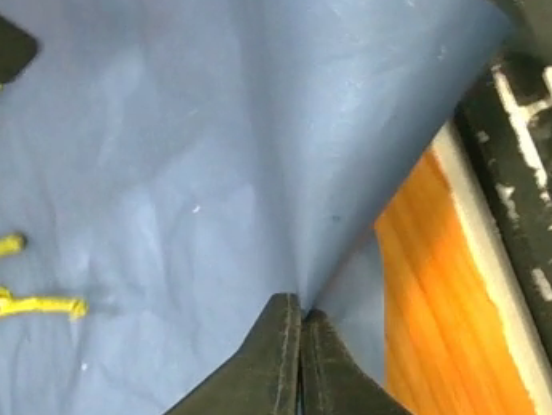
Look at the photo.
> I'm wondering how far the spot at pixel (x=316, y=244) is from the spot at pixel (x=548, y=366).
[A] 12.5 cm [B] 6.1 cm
B
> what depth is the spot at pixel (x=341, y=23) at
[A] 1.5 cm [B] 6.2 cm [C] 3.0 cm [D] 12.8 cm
D
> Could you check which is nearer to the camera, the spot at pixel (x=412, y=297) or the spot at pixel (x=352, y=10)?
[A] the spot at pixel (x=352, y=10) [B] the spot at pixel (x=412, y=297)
A
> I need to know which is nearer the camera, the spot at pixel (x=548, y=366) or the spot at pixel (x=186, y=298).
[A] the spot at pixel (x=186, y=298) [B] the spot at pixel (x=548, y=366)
B
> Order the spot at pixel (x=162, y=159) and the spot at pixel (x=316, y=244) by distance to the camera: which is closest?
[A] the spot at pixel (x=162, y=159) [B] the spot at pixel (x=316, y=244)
B
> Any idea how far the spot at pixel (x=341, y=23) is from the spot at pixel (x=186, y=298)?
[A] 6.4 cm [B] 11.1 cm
B
